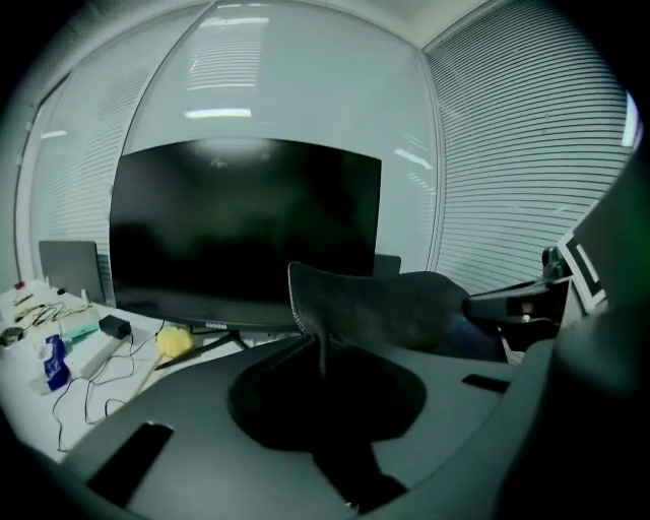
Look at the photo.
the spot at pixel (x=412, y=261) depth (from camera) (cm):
60.3
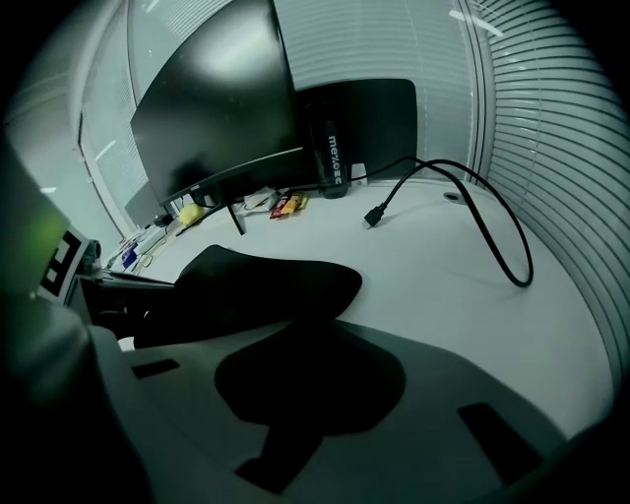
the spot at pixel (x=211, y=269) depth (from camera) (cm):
20.9
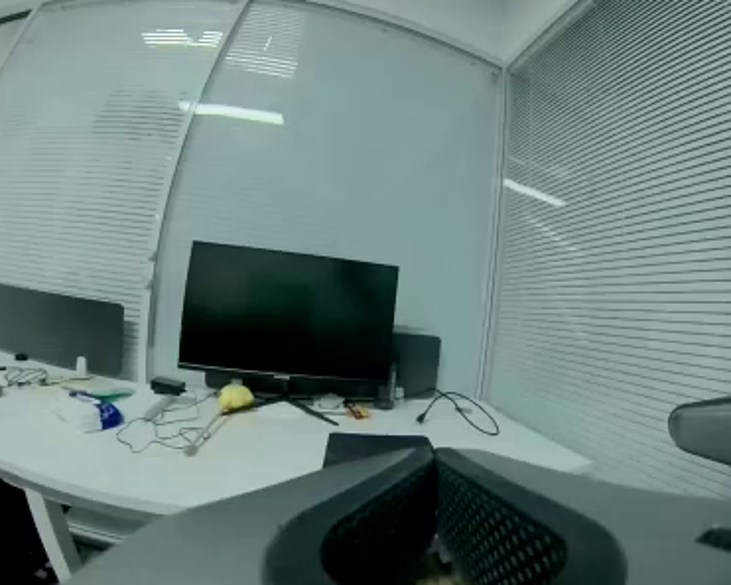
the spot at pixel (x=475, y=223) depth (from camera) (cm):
117.6
